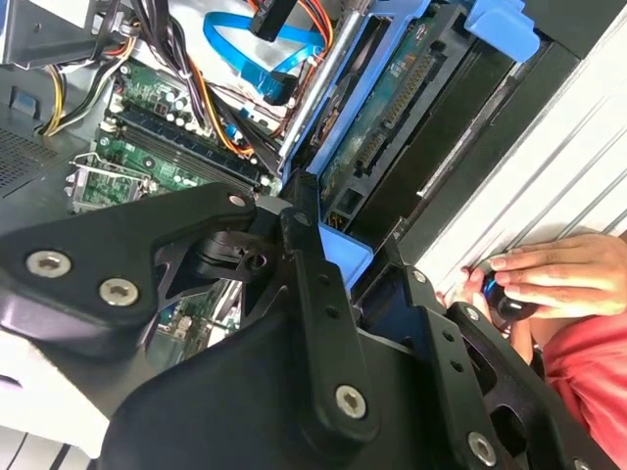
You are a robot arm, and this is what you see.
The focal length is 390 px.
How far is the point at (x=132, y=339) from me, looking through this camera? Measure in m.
0.064
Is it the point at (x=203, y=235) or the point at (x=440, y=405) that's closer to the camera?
point at (x=440, y=405)
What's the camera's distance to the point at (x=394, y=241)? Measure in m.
0.146
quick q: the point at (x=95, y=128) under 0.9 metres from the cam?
yep
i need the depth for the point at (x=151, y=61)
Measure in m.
0.338
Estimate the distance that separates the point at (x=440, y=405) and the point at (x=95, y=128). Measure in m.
0.400
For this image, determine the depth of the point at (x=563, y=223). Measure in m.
0.428
